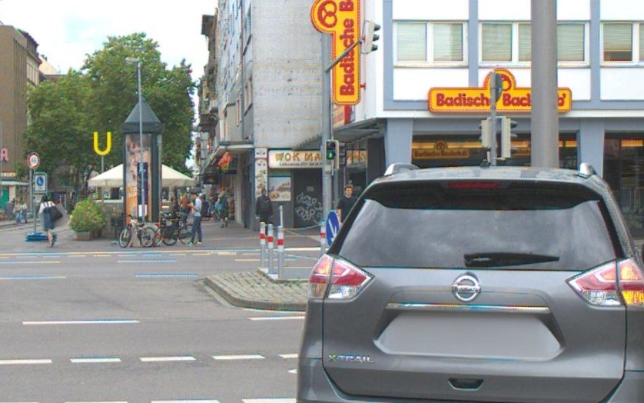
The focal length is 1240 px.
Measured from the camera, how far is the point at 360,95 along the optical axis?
40965 millimetres

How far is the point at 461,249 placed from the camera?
7513 millimetres

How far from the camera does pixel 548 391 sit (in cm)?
533

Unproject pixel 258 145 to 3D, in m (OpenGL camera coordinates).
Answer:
(-2.72, 2.24, -52.71)

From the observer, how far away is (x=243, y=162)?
187ft

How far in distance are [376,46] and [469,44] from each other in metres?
2.97

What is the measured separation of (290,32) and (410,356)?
1890 inches

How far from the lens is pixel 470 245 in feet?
24.7

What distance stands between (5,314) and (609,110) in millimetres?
26512

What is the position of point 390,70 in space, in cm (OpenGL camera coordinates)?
(211, 389, -3881)

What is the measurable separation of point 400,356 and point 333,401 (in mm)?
363

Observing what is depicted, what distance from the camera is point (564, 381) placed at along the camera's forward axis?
5.34 metres

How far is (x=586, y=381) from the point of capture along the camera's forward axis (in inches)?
209

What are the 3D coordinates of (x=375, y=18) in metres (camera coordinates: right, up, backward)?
(1.64, 5.46, -38.87)

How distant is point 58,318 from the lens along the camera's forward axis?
16726 millimetres

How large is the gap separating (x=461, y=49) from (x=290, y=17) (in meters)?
15.2

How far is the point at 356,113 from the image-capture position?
43.2 meters
